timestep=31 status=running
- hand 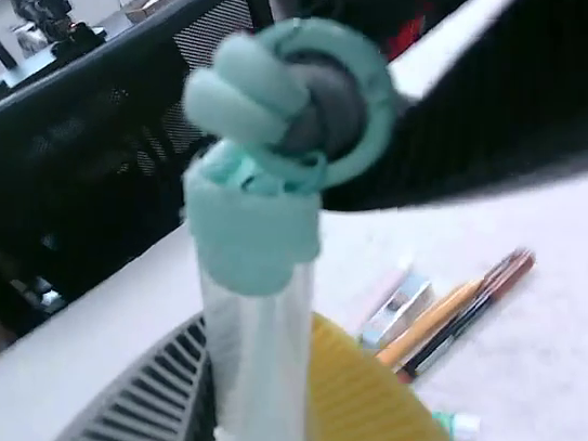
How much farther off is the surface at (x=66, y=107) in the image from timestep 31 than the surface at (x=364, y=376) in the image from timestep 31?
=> Approximately 15in.
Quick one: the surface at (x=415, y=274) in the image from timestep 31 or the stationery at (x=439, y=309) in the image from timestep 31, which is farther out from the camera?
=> The surface at (x=415, y=274) in the image from timestep 31 is farther.
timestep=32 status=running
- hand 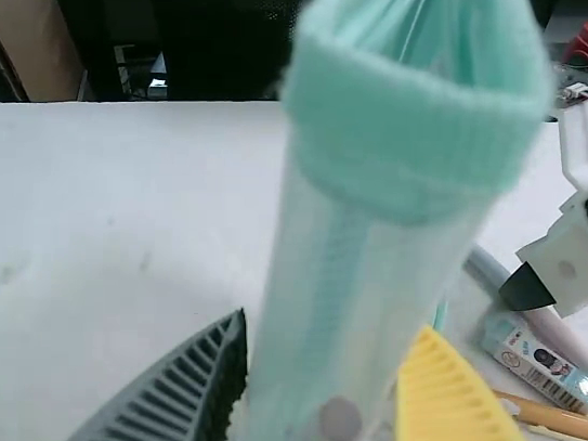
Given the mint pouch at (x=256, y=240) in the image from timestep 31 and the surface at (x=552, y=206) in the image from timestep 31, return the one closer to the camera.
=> the mint pouch at (x=256, y=240) in the image from timestep 31
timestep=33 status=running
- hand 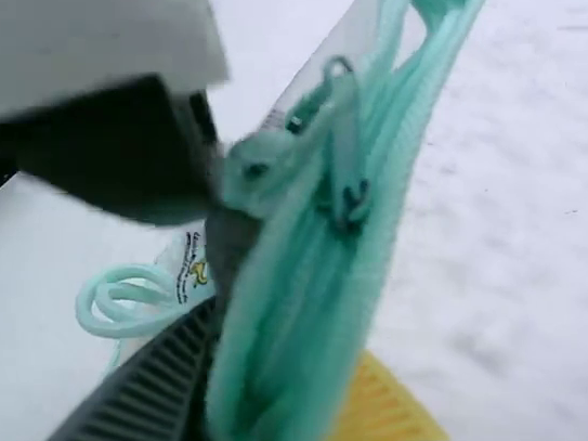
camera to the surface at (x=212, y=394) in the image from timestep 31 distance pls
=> It's 4in away.
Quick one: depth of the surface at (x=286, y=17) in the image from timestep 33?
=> I'd say 17in.
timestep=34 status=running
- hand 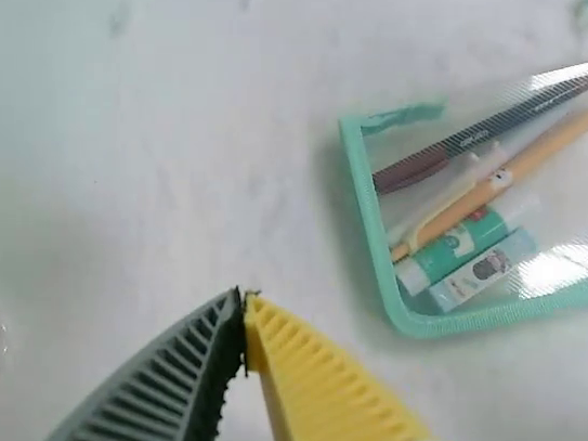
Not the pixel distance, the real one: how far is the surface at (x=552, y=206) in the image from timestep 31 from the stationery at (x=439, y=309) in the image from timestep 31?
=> Close to 5in.
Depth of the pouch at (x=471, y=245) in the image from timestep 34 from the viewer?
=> I'd estimate 12in.
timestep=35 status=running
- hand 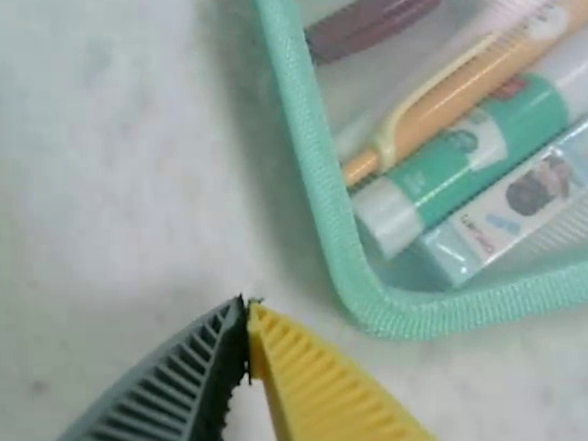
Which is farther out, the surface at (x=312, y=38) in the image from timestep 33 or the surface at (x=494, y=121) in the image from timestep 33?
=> the surface at (x=312, y=38) in the image from timestep 33
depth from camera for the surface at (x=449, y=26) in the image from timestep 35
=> Somewhere near 7in.
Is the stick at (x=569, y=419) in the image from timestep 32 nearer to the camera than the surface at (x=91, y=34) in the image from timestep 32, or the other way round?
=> Should be the stick at (x=569, y=419) in the image from timestep 32.
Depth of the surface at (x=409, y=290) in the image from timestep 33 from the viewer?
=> I'd estimate 9in.
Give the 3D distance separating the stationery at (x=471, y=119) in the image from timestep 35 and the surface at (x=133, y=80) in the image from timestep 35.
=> Straight line: 5in.
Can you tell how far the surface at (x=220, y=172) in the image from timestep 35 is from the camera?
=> About 7in.
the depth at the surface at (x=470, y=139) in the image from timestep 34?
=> I'd say 12in.
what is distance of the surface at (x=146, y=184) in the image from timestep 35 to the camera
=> It's roughly 7in from the lens.
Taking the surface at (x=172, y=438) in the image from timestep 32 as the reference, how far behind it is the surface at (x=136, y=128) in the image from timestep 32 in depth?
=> Just about 13in.
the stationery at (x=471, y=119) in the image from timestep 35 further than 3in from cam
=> Yes.
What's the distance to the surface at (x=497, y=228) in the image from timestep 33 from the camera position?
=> Around 9in.
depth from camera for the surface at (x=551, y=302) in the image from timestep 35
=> Looks like 6in.
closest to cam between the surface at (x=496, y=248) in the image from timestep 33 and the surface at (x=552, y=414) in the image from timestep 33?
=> The surface at (x=552, y=414) in the image from timestep 33.
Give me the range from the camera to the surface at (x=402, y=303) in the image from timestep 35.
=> It's 6in away.
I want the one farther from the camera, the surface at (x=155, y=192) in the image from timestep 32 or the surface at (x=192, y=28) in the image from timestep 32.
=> My answer is the surface at (x=192, y=28) in the image from timestep 32.
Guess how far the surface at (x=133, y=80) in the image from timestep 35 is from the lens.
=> The camera is 7in from the surface at (x=133, y=80) in the image from timestep 35.
